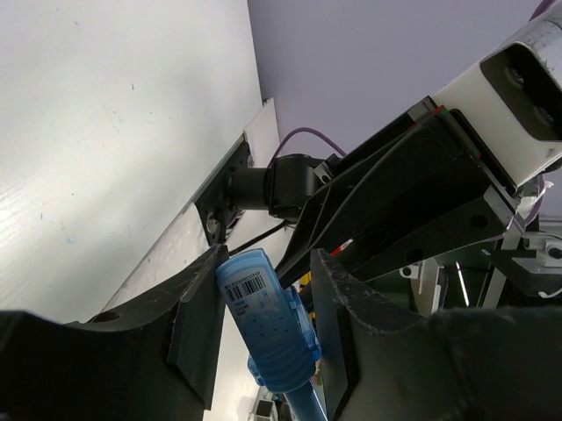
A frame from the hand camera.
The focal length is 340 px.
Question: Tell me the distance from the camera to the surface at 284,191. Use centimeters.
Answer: 45.6 cm

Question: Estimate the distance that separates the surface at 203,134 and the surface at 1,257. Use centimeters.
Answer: 28.1 cm

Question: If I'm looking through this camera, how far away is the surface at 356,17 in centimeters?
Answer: 60.4 cm

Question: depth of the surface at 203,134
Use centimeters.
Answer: 43.9 cm

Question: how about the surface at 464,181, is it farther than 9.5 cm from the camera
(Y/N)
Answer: Y

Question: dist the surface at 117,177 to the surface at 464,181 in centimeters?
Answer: 26.0 cm

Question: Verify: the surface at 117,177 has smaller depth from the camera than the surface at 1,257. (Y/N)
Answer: N

